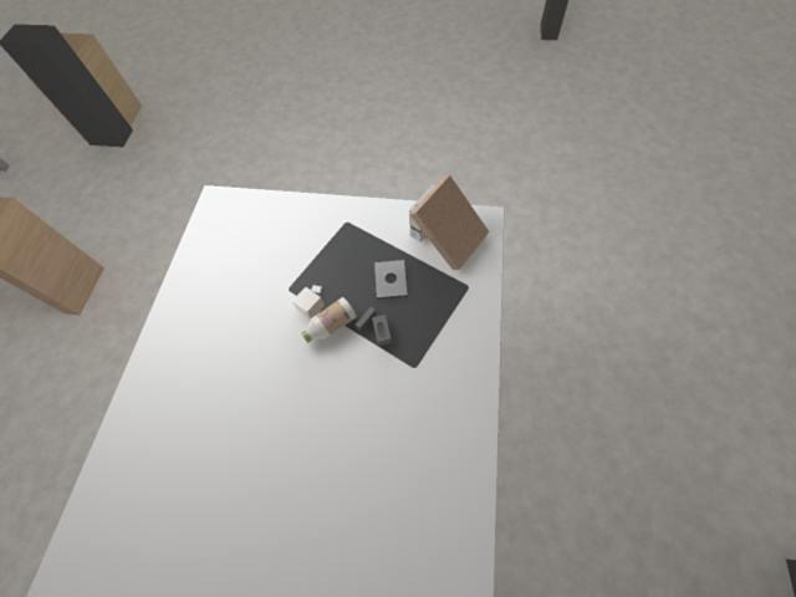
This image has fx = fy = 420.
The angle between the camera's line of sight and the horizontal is 63 degrees.
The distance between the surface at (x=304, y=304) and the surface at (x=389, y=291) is 21.6 centimetres.
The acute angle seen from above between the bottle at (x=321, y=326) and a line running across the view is 37 degrees.
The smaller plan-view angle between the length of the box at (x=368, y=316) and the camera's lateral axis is 53 degrees.
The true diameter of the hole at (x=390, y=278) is 3.2 centimetres.
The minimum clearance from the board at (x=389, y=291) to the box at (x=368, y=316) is 3.6 centimetres.
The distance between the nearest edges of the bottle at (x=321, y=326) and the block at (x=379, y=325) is 3.9 centimetres.
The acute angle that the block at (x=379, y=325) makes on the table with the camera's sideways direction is 77 degrees.
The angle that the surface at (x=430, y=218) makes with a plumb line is 46 degrees.
